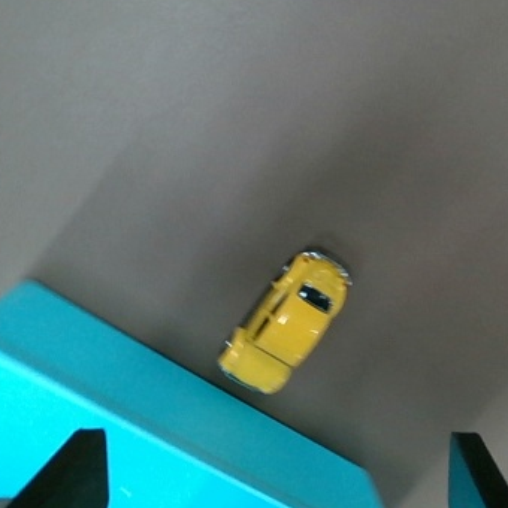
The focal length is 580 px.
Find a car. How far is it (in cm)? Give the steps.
Location: (286, 320)
Endpoints: (239, 383), (335, 263)
Apparent size = sqrt((335 - 239)^2 + (383 - 263)^2) = 154 px
True size ≈ 10.6 cm
Depth = focal length * true size / apparent size = 580 * 10.6 / 154 = 39.9 cm
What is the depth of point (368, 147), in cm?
38.3
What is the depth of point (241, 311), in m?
0.41
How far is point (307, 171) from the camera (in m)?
0.38
